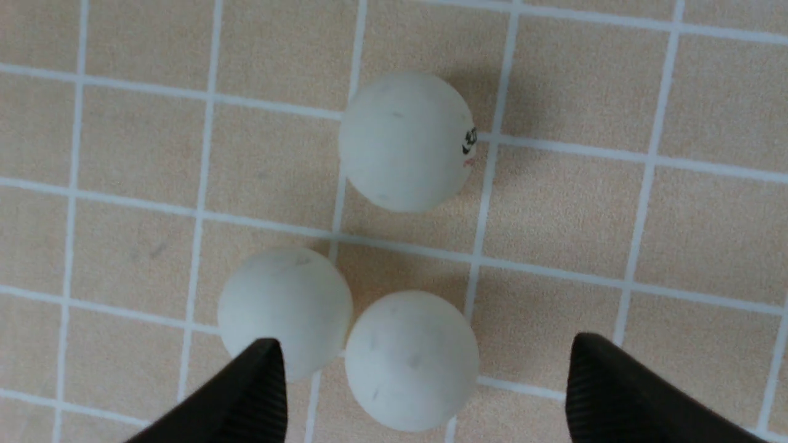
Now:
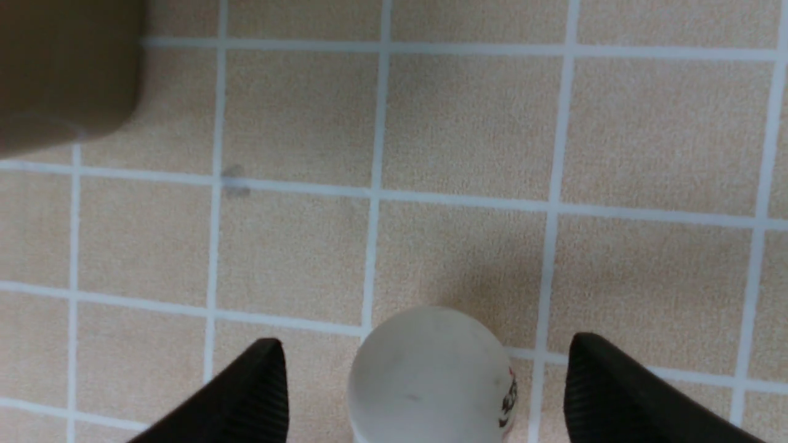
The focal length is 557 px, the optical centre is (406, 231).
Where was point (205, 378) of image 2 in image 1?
[203, 156]
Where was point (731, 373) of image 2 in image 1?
[644, 150]
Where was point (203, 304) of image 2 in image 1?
[204, 88]
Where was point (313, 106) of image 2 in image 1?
out of view
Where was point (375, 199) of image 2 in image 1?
out of view
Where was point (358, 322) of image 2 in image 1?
[344, 107]
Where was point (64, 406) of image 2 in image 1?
[65, 183]
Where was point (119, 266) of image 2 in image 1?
[126, 52]
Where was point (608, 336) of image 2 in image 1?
[551, 120]
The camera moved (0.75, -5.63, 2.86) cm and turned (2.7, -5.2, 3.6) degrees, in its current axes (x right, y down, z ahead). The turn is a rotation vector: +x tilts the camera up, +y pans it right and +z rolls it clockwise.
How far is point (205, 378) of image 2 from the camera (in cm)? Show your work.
Match in image 1: (203, 156)
Lens distortion: small
Without the rotation = (203, 156) rotated by (-2.7, 5.2, -3.6) degrees = (256, 195)
Shift in y = 195 - 378 = -183 px
Pixels from centre = 195 - 231 = -36 px
Depth = (focal length * move down - pixels from centre * move ahead) / shift = (557 * (-5.63) - (-36) * 2.86) / (-183) = (-3135.91 - (-102.96)) / (-183) = -3032.95 / (-183) = 16.6 cm
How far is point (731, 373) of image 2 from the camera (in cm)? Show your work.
Match in image 1: (644, 150)
Lens distortion: small
Without the rotation = (644, 150) rotated by (-2.7, 5.2, -3.6) degrees = (699, 157)
Shift in y = 157 - 373 = -216 px
Pixels from centre = 157 - 231 = -74 px
Depth = (focal length * move down - pixels from centre * move ahead) / shift = (557 * (-5.63) - (-74) * 2.86) / (-216) = (-3135.91 - (-211.64)) / (-216) = -2924.27 / (-216) = 13.5 cm
